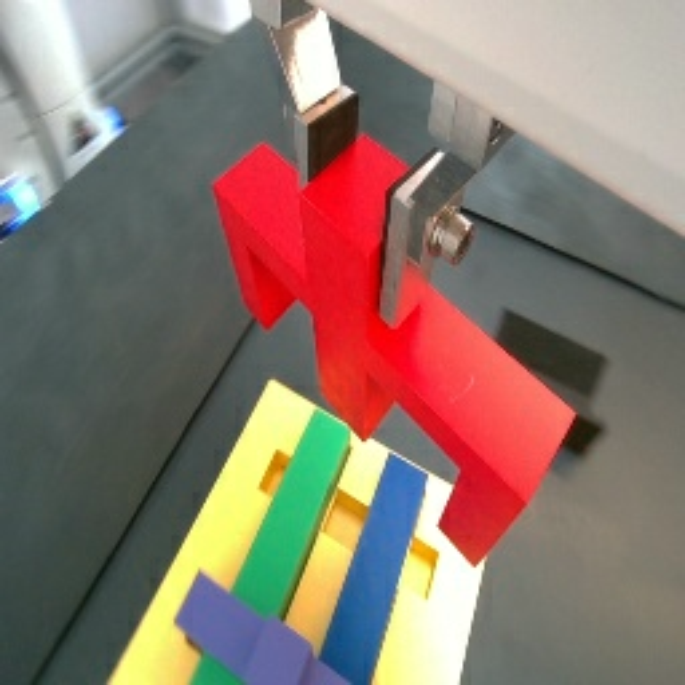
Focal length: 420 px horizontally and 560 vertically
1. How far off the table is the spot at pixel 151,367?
It's 54 millimeters up.
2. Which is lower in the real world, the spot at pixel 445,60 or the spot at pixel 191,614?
The spot at pixel 191,614 is lower.
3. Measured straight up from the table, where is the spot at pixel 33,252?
It's 150 millimeters up.
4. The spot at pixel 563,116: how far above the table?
It's 376 millimeters up.
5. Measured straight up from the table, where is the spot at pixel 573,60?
It's 382 millimeters up.
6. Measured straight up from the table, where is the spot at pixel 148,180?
Its height is 132 millimeters.
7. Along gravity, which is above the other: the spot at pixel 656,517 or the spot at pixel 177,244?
It's the spot at pixel 177,244.
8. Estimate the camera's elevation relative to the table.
The camera is at 409 millimeters.
